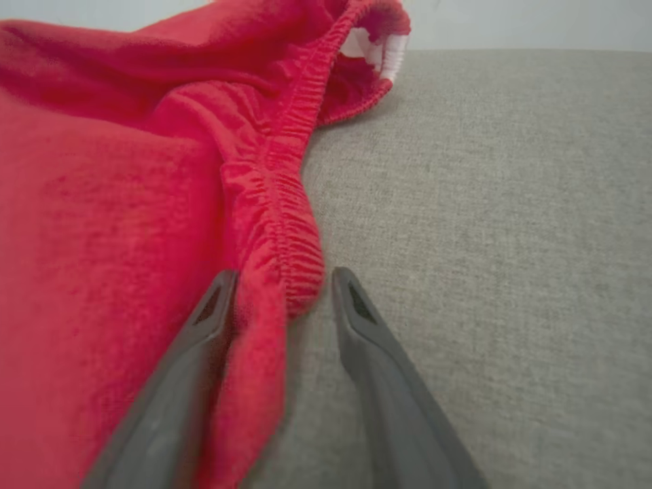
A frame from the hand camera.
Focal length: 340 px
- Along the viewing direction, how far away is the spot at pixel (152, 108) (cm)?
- Its depth is about 14.4 cm.
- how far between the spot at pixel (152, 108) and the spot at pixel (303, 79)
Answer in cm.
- Estimated: 6.9 cm.
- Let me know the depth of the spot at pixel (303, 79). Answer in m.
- Close to 0.157 m.
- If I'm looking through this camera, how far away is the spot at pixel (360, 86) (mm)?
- I'd say 180 mm.
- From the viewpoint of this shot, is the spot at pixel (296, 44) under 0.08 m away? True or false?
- False.
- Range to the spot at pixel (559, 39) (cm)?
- Depth: 36.9 cm.
